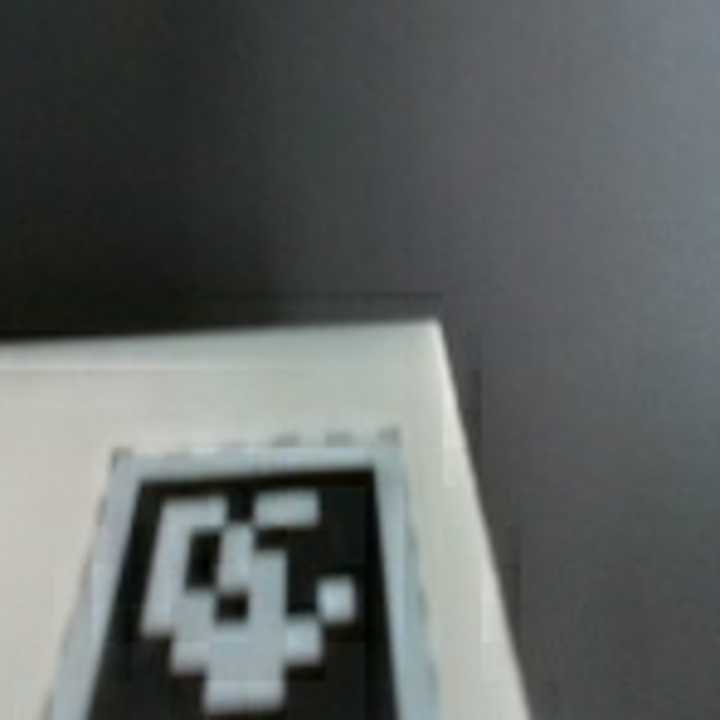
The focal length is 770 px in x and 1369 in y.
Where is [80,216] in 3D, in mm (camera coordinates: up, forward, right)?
(10, 94, -34)

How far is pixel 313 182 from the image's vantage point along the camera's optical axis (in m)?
0.10

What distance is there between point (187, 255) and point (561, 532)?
0.06m

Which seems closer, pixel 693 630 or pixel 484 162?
pixel 484 162

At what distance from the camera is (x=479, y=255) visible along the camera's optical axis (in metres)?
0.10

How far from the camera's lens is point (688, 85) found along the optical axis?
10.3 cm

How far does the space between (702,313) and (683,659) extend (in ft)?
0.11

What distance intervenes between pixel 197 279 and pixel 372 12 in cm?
2.9

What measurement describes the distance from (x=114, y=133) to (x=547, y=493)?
67 mm

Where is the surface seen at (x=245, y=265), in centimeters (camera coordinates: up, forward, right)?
(0.7, 9.9, -1.5)

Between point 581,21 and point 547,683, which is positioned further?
point 547,683

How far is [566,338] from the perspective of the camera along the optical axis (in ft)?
0.36

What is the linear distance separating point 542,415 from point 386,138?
3.3 centimetres

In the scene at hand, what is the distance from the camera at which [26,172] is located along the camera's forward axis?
9.1 cm

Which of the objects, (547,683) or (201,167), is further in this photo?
(547,683)

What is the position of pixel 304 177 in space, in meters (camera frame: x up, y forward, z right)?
(0.013, 0.097, -0.007)

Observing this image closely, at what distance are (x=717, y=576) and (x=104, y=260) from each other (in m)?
0.10

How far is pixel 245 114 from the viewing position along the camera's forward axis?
9.4 cm

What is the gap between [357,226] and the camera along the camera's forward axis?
0.10 metres

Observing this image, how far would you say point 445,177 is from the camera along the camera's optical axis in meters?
0.10

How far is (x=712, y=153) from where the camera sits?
106mm
